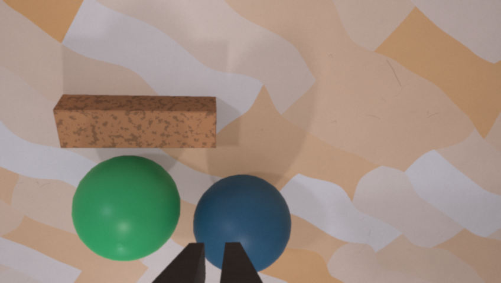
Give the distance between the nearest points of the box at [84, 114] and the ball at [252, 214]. 1.0 in
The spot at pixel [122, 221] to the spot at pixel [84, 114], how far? 2.6 in
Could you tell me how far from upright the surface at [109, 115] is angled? 90 deg
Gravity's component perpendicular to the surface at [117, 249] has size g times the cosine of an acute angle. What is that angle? 8 deg
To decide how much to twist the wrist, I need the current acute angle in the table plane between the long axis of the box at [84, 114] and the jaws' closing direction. 4 deg
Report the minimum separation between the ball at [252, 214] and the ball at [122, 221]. 0.4 in
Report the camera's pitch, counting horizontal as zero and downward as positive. 57 deg
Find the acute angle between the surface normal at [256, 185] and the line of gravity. 89 deg
